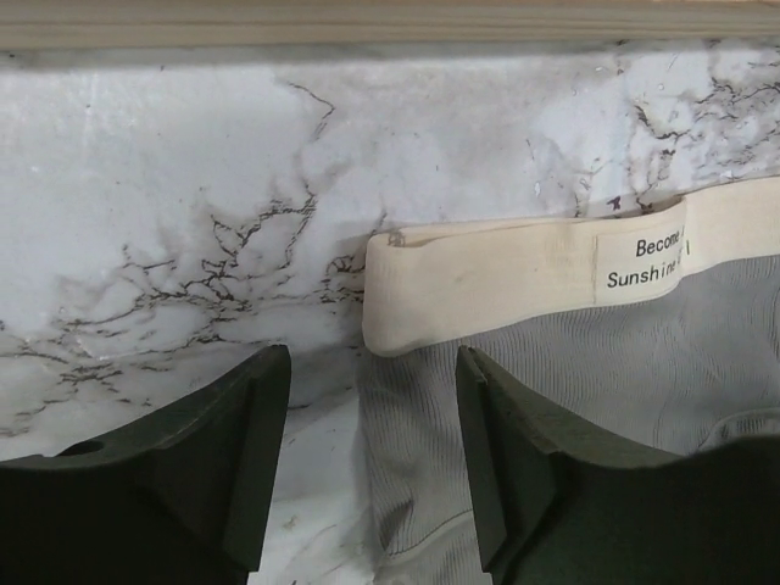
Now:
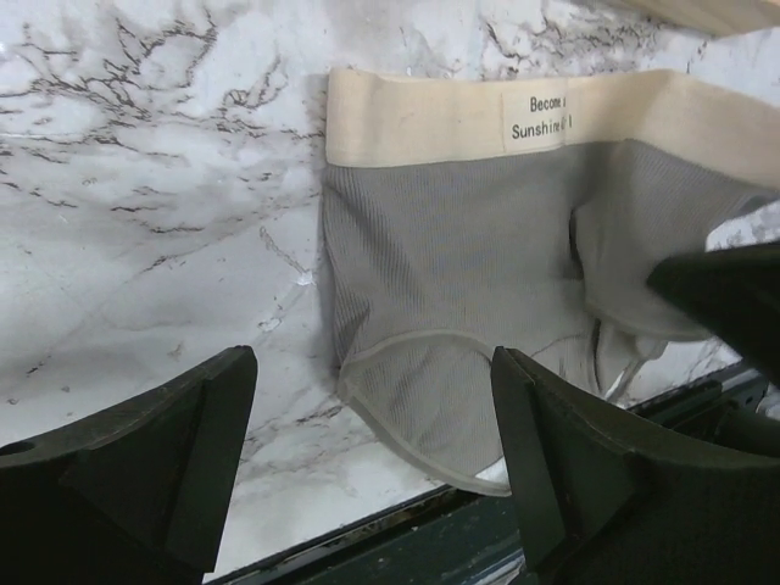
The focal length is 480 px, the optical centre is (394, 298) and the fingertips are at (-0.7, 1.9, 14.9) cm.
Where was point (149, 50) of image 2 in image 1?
[245, 239]
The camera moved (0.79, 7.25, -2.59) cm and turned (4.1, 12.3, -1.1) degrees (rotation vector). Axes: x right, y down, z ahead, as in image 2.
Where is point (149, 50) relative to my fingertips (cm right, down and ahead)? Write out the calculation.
In image 1: (245, 239)
Lens distortion: small
Without the rotation = (245, 239) rotated by (-4.1, -12.3, 1.1) degrees = (124, 266)
Shift in y = 266 - 50 = 216 px
Pixels from centre = 266 - 298 = -32 px
Depth = (focal length × move down - pixels from centre × move ahead) / shift = (480 × 7.25 - (-32) × (-2.59)) / 216 = (3480 - 82.88) / 216 = 3397.12 / 216 = 15.7 cm
Right of the camera = (x - centre x) × depth / focal length = (149 - 394) × 15.7 / 480 = -8.0 cm
Down from the camera = (y - centre y) × depth / focal length = (50 - 298) × 15.7 / 480 = -8.1 cm
From the fingertips = (right, down, depth) - fingertips = (-8.0, -8.1, 15.7) - (-0.7, 1.9, 14.9) = (-7.3, -10.0, 0.8) cm
Between the fingers? no
